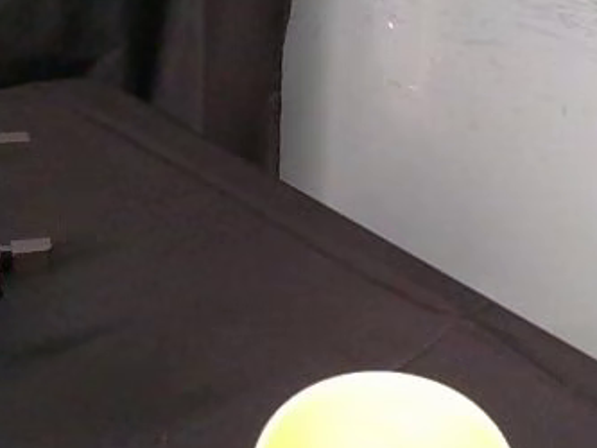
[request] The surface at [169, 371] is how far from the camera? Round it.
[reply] 0.42 meters
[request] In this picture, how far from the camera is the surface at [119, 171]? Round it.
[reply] 0.64 meters
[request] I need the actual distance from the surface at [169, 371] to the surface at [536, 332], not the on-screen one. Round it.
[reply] 0.24 meters
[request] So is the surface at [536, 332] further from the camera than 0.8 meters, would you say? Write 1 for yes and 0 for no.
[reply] 0
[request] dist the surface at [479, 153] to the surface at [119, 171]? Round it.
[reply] 0.39 meters
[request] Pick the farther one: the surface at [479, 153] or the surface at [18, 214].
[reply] The surface at [479, 153]
